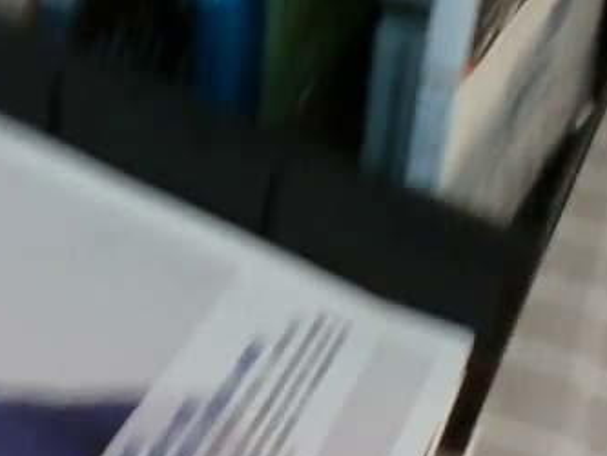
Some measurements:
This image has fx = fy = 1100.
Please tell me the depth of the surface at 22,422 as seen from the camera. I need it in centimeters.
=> I'd estimate 30 centimeters.
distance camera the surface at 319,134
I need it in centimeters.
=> Around 35 centimeters.
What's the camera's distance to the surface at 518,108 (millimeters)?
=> I'd estimate 419 millimeters.
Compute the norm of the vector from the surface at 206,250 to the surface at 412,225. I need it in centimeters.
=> roughly 7 centimeters
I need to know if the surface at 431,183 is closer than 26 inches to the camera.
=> yes
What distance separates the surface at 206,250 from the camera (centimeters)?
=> Estimated at 36 centimeters.
